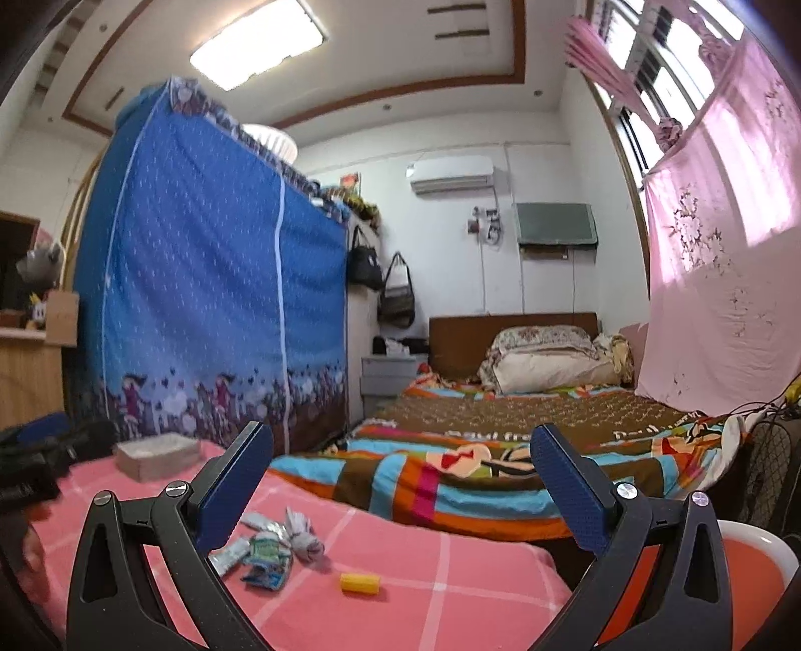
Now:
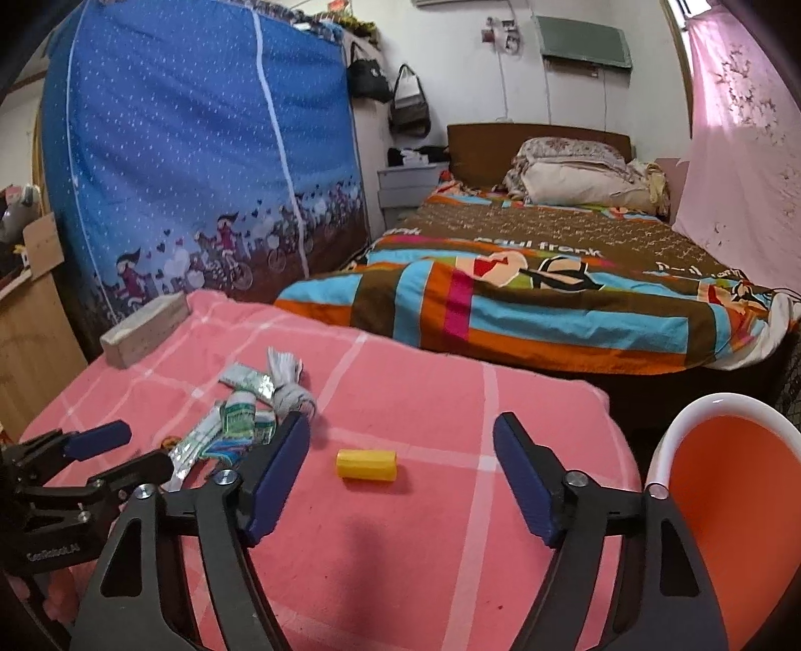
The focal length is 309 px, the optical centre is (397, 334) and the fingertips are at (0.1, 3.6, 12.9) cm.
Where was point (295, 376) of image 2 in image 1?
[306, 528]
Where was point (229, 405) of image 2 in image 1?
[258, 538]
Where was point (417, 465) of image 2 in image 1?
[393, 587]
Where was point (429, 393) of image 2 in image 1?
[401, 548]
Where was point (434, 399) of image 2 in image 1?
[404, 552]
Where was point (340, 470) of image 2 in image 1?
[342, 585]
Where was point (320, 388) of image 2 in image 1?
[323, 537]
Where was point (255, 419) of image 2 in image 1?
[278, 550]
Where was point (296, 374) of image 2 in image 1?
[307, 527]
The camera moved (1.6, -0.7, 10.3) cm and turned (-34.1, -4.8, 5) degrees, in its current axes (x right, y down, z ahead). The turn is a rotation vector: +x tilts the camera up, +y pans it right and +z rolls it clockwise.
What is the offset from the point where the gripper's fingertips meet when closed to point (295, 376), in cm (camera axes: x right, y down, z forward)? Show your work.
Same point in image 1: (306, 528)
Lens distortion: too large to triangulate
Depth by eye ~ 19.4 cm
Right of the camera ~ -6.7 cm
Down from the camera ~ 2.8 cm
From the fingertips = (right, down, depth) - fingertips = (-6.7, 2.8, 19.4) - (0.1, 3.6, 12.9) = (-6.8, -0.8, 6.5) cm
Between the fingers? no
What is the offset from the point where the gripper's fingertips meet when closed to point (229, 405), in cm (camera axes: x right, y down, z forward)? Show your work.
Same point in image 1: (258, 538)
Lens distortion: too large to triangulate
Depth by eye ~ 16.7 cm
Right of the camera ~ -10.4 cm
Down from the camera ~ 4.4 cm
From the fingertips = (right, down, depth) - fingertips = (-10.4, 4.4, 16.7) - (0.1, 3.6, 12.9) = (-10.5, 0.8, 3.8) cm
Between the fingers? no
